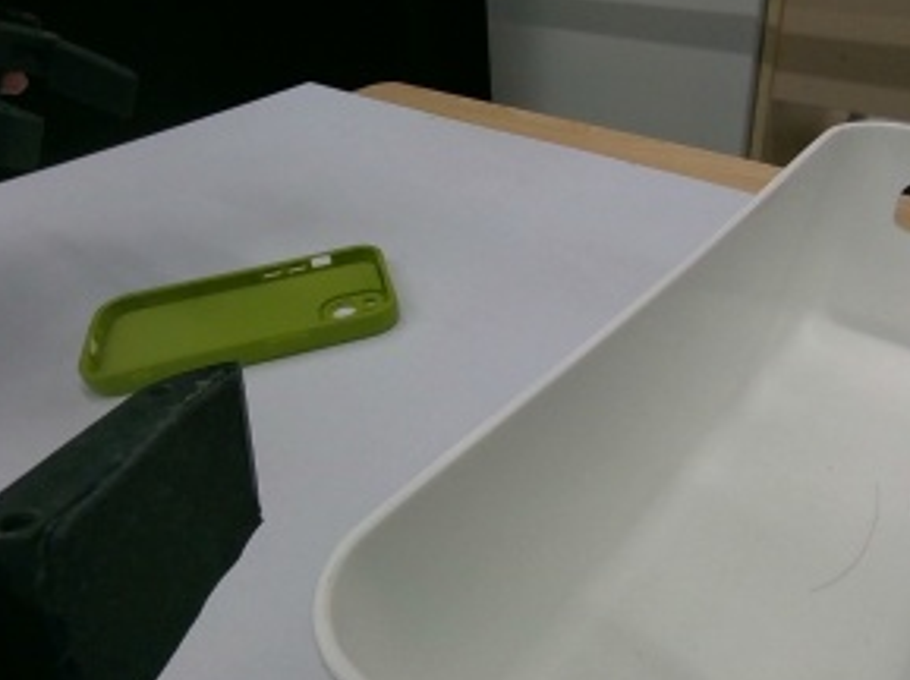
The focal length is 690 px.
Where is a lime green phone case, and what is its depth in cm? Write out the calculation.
Position in the image: (303, 303)
Edge pixels: (82, 353), (389, 282)
Size in the image = √((389 − 82)² + (353 − 282)²) = 315 px
Actual size ≈ 15.1 cm
Depth = focal length × actual size ÷ size in the image = 690 × 15.1 ÷ 315 = 33.1 cm
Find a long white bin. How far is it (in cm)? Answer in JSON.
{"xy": [653, 555], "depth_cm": 22.4}
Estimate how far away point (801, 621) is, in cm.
20.2
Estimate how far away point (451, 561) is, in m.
0.151
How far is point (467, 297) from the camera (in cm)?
36.3
